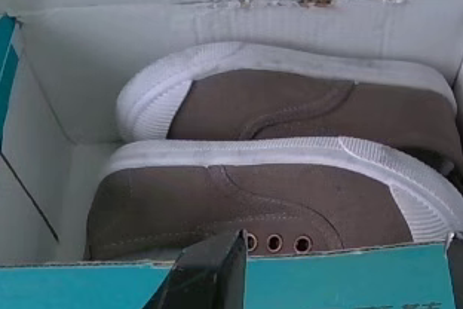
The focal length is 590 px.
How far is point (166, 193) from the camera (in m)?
0.238
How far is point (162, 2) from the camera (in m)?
0.251
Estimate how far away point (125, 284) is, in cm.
19.4
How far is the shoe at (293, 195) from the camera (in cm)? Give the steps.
Real size ~ 14.6 cm
Edges: (94, 201), (455, 191)
Size in pixels = sqrt((455 - 94)**2 + (201 - 191)**2) = 361 px
Depth = focal length * real size / size in pixels = 590 * 14.6 / 361 = 23.9 cm
